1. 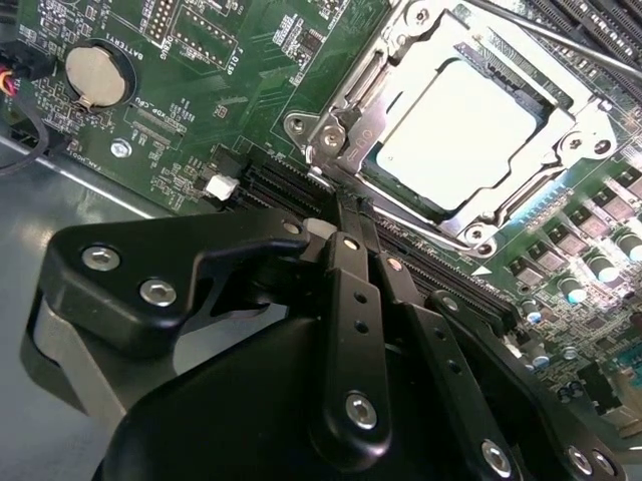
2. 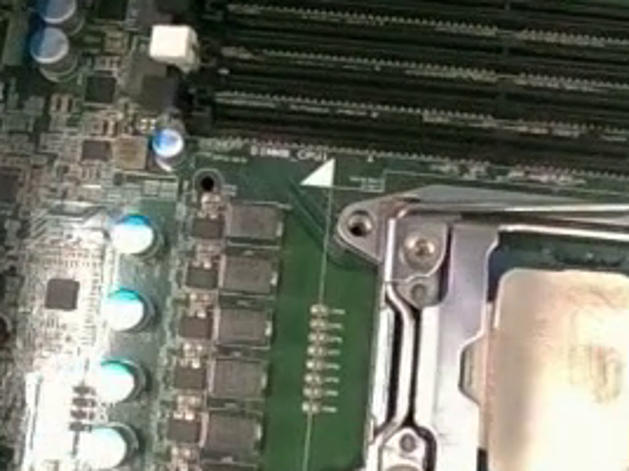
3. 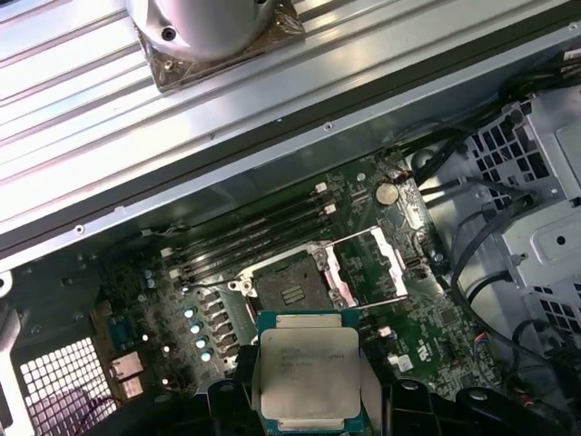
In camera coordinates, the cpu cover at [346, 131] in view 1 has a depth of 14 cm.
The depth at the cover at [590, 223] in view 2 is 19 cm.
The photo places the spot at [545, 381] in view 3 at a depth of 32 cm.
